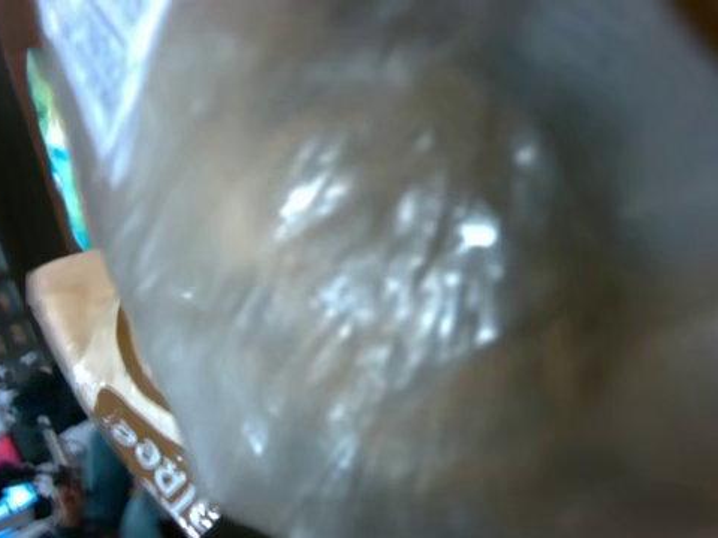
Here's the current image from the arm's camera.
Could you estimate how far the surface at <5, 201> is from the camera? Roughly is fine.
Approx. 395 millimetres
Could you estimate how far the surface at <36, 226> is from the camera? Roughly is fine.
Approx. 417 millimetres
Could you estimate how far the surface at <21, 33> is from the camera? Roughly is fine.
Approx. 273 millimetres
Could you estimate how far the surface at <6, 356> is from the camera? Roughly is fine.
Approx. 411 millimetres
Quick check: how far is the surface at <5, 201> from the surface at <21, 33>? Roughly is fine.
Approx. 176 millimetres
